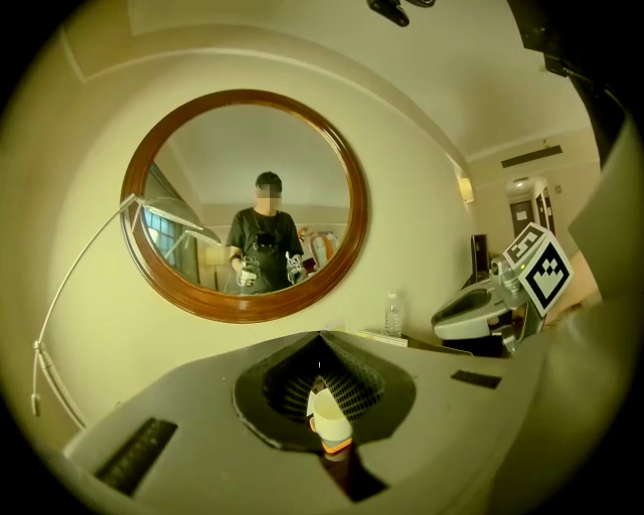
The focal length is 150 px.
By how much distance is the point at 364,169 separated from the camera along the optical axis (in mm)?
598

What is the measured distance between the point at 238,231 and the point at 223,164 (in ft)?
0.679

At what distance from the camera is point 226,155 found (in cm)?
35.9

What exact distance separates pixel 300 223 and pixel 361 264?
26.9 centimetres

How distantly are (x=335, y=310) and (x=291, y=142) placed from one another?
0.591 meters

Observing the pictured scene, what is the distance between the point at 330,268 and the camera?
0.460m

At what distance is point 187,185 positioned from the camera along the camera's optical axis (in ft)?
1.029

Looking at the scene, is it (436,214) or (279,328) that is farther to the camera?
(436,214)

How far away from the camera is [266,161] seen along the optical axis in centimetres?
41.0

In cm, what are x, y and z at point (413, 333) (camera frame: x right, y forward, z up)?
(52.2, 68.7, -42.5)

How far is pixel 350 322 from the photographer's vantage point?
507 mm

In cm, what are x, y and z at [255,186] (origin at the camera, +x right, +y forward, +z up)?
(-17.2, 39.3, 19.3)

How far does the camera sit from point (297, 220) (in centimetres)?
44.1

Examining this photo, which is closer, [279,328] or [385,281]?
[279,328]

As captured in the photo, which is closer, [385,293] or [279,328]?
[279,328]

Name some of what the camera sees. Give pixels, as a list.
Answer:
- cup (329, 423)

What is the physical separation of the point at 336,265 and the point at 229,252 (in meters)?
0.305

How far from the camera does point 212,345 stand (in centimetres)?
31.9
